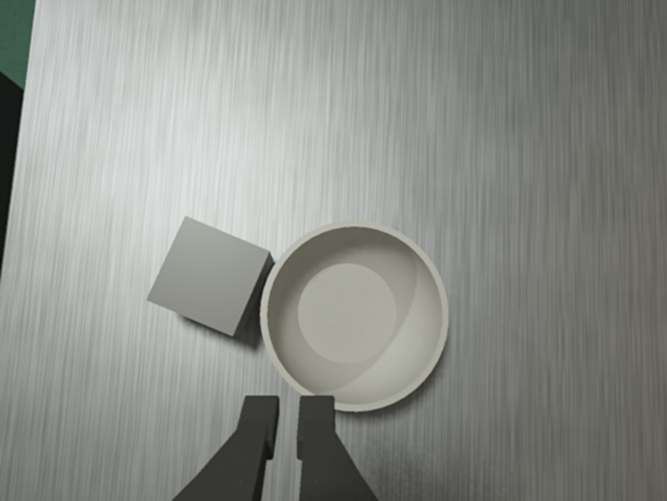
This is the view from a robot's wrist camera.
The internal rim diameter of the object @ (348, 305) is 5in.
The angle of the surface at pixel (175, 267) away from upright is 90 deg.
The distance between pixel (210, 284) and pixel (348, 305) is 4in.
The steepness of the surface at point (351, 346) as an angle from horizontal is 0 deg.
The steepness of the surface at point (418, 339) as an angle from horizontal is 66 deg.
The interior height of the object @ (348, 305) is 2in.
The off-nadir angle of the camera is 8 deg.
